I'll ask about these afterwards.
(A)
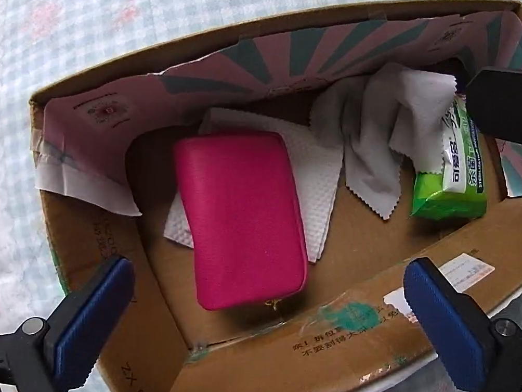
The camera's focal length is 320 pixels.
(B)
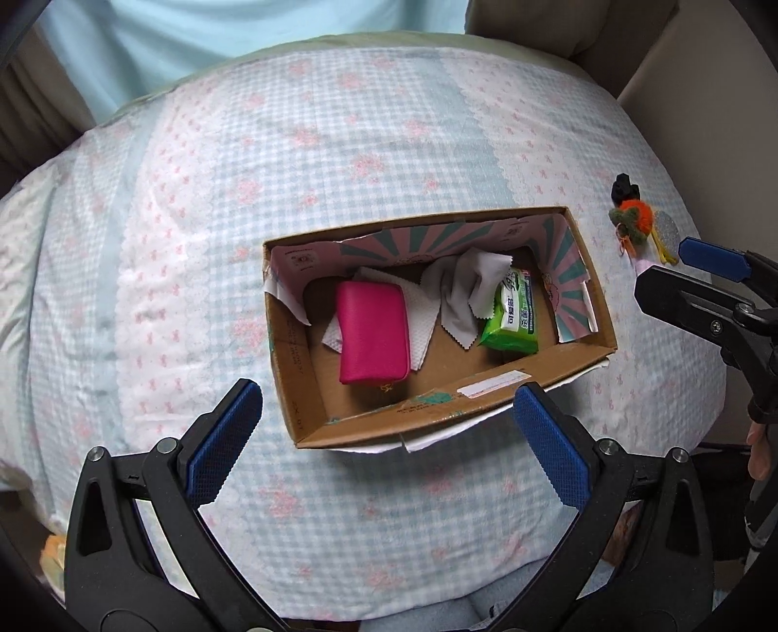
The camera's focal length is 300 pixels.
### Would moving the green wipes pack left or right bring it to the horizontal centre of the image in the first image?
Left

